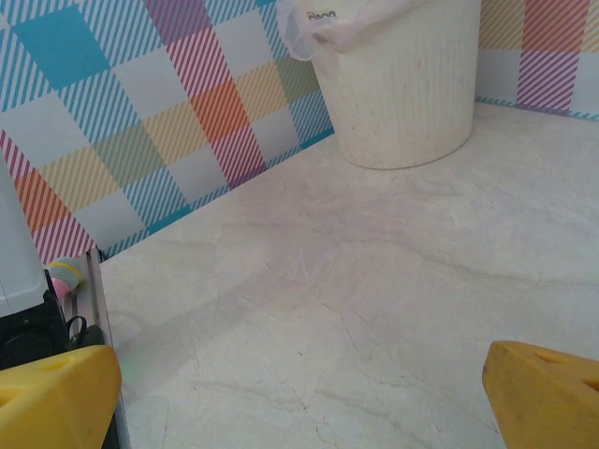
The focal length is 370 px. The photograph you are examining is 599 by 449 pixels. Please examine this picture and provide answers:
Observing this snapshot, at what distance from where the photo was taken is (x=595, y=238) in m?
0.367

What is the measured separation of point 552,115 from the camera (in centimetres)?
55.9

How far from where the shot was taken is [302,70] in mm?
713

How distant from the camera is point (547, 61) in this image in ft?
1.865

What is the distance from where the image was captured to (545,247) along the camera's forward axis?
37.7cm

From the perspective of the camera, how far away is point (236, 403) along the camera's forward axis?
34.1 centimetres

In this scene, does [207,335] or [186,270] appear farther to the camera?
[186,270]

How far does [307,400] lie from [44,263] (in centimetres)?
53.5

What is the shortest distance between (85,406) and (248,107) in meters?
0.663

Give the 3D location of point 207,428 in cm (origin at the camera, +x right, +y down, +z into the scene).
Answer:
(-7.9, 18.3, 32.9)

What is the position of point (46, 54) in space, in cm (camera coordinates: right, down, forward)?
(-34.7, -23.9, 50.8)

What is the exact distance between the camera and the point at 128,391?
1.271 ft

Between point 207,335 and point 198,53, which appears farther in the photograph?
point 198,53

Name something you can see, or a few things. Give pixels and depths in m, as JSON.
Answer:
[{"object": "bin", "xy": [402, 84], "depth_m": 0.477}]

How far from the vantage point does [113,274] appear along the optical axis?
570mm

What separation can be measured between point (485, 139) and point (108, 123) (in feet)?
1.943

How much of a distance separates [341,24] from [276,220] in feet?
0.901

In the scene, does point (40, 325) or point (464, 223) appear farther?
point (464, 223)
